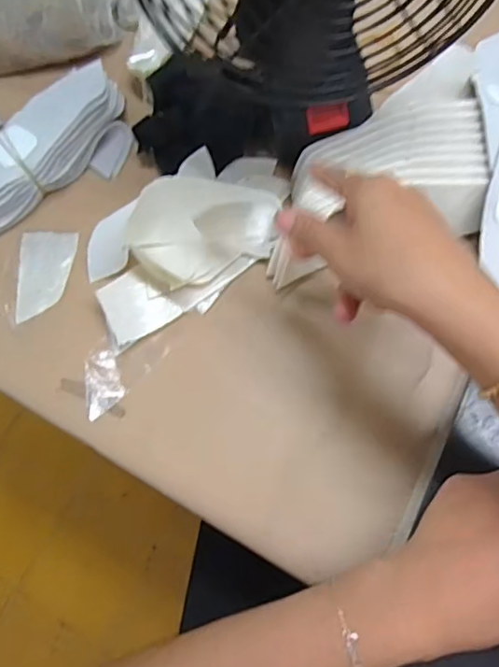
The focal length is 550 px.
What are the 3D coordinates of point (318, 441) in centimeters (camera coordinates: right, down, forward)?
(4.9, 7.6, 39.4)

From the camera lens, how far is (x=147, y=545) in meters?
1.097

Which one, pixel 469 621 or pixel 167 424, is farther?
pixel 167 424

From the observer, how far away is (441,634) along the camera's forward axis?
280 mm

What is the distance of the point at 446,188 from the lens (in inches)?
15.33

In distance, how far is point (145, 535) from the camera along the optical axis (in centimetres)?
110.1

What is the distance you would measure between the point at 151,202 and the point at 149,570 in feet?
2.931

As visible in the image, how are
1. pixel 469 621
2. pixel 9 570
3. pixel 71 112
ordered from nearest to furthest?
pixel 469 621
pixel 71 112
pixel 9 570

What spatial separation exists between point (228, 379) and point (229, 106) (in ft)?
0.682

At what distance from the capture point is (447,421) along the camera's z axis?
0.379 metres

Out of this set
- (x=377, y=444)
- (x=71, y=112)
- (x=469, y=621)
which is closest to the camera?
(x=469, y=621)

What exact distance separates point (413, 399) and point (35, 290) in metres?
0.300

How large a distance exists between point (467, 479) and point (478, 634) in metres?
0.078

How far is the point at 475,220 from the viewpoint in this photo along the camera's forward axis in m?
0.386

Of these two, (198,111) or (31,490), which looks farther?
(31,490)

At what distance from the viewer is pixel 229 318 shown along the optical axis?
0.418 metres

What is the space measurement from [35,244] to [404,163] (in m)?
0.297

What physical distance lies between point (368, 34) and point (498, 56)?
0.166 metres

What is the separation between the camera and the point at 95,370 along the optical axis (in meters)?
0.410

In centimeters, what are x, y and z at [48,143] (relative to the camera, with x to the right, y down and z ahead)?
(-15.6, -14.8, 42.3)

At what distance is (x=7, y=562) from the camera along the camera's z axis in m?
1.109

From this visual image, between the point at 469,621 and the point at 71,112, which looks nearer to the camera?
the point at 469,621

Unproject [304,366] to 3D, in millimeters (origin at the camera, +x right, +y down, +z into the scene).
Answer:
(41, 24, 405)
